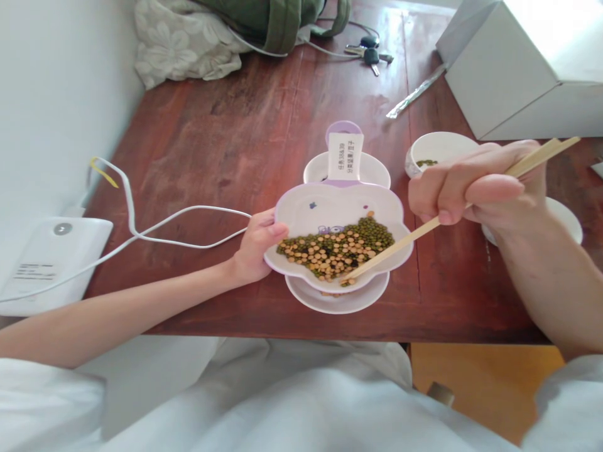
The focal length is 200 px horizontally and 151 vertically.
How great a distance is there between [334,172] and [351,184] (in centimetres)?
2.0

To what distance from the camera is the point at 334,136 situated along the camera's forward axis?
0.16 meters

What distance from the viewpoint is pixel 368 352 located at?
14.35 inches

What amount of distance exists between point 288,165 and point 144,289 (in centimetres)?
28.3

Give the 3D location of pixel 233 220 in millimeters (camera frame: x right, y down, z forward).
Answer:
(-97, -11, 299)

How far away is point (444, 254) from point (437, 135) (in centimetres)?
24.0

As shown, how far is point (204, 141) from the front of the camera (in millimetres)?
340

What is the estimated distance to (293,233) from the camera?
0.22 metres

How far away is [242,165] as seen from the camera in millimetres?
328

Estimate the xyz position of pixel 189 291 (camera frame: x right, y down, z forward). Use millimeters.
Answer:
(-121, 95, 234)

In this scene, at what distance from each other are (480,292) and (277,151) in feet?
1.40

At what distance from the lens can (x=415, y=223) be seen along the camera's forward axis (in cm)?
30.0

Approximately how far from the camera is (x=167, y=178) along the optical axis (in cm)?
32.1

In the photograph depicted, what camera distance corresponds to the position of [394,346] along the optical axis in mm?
406

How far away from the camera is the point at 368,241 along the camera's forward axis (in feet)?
0.71

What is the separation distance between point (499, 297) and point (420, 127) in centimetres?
40.4

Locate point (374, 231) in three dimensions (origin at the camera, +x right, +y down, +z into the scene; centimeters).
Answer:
(8.2, 0.8, 21.6)
